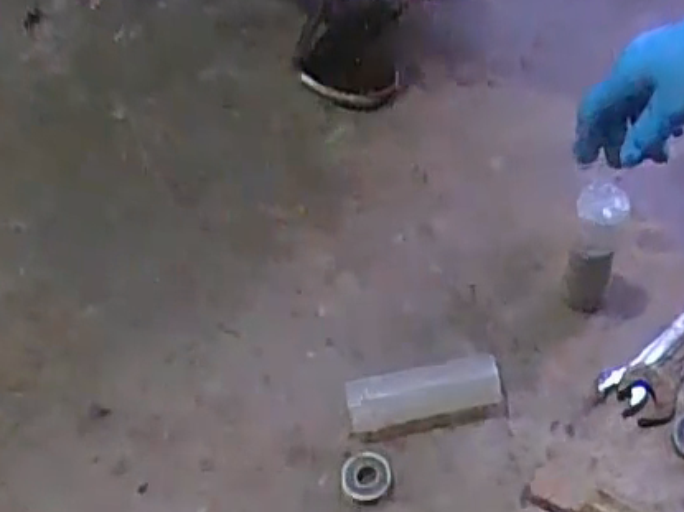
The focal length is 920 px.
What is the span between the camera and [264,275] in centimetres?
69.2

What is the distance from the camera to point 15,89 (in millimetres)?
843

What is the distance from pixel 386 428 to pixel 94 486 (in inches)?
7.60

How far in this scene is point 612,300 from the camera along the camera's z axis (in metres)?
0.648

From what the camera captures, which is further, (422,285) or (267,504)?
(422,285)

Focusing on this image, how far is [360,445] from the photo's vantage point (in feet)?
1.985

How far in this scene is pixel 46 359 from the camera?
0.672 m

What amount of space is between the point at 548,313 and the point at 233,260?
0.777 feet

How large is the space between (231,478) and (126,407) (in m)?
0.094

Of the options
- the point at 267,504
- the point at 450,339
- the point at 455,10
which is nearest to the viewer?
the point at 267,504

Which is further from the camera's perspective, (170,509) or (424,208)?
(424,208)

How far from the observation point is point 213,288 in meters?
0.688

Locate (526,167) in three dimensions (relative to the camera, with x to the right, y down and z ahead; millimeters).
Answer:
(157, -75, 768)

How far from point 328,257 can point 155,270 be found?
0.126 meters

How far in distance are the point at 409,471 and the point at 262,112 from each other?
360mm

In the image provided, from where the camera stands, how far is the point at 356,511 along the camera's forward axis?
0.580 metres

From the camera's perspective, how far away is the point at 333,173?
746 mm

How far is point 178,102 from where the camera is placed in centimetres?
83.9

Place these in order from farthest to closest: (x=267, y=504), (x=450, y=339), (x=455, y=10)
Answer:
1. (x=455, y=10)
2. (x=450, y=339)
3. (x=267, y=504)

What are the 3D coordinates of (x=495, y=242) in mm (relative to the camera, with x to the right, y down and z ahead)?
(118, -10, 696)

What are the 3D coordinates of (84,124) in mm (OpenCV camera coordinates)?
(-220, -113, 839)

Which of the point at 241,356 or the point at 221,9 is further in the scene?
the point at 221,9

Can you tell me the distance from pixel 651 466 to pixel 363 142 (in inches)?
13.66
